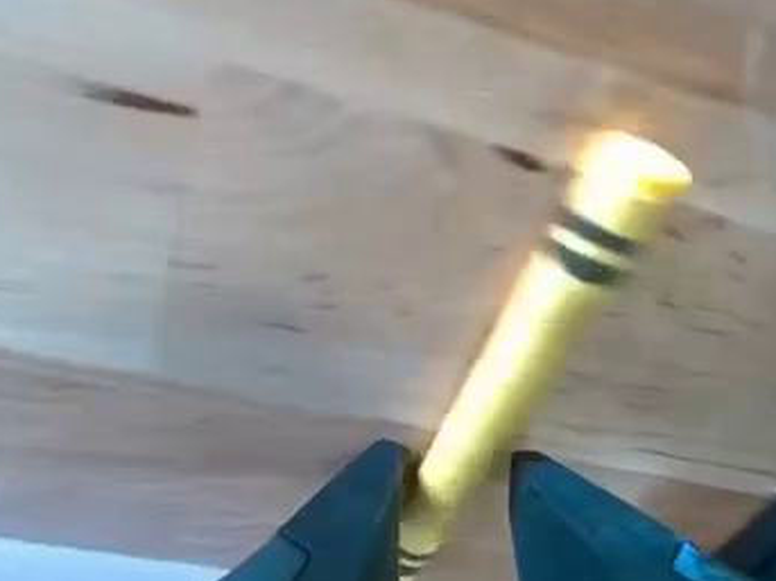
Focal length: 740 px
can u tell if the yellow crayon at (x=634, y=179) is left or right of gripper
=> right
